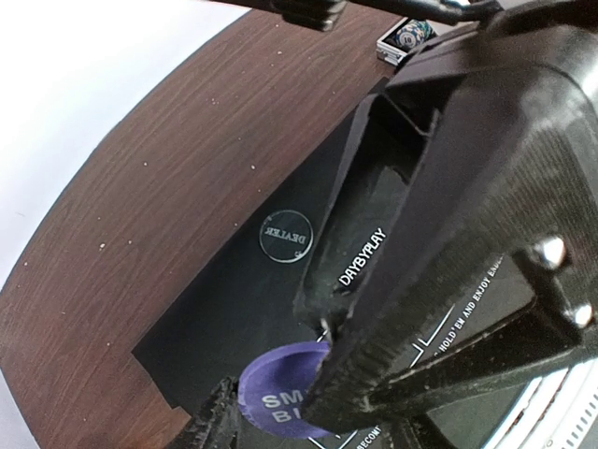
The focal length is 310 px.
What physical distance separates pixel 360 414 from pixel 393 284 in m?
0.042

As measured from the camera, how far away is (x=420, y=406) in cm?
6.5

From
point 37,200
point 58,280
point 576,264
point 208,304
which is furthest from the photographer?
point 37,200

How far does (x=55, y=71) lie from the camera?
0.323 m

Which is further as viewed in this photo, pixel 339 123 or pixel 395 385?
pixel 339 123

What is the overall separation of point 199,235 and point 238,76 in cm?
26.8

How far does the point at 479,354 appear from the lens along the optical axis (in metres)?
0.061

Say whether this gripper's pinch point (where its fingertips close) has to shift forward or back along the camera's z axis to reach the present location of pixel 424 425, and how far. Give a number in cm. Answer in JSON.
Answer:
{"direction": "back", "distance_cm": 2.7}

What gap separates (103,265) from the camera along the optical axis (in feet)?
1.254

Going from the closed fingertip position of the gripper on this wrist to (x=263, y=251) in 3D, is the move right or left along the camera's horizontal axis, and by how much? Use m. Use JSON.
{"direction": "left", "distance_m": 0.052}

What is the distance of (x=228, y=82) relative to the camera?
45.4cm

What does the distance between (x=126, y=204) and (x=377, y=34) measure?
1.599 ft

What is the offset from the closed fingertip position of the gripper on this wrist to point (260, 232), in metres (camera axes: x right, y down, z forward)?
(-0.056, -0.054, 0.266)

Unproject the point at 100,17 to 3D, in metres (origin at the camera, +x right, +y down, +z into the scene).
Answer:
(-0.315, -0.328, 0.326)

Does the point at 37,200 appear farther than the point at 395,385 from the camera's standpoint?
Yes

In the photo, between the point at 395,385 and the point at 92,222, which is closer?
the point at 395,385

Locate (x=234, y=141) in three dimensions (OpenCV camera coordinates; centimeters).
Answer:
(-10.0, -12.6, 41.2)

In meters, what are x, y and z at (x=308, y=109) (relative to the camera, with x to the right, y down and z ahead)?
(0.001, -0.172, 0.414)

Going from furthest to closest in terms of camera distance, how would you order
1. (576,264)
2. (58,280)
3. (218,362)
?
1. (58,280)
2. (218,362)
3. (576,264)

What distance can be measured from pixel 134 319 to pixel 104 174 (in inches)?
9.76

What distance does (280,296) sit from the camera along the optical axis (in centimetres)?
33.5

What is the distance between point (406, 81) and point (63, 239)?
21.50 inches

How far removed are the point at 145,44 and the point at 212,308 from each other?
1.466ft

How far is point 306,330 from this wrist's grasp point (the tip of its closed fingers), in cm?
23.3

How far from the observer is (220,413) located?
0.069 m

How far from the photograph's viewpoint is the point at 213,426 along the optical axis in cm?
6.5

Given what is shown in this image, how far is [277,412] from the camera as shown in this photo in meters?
0.086
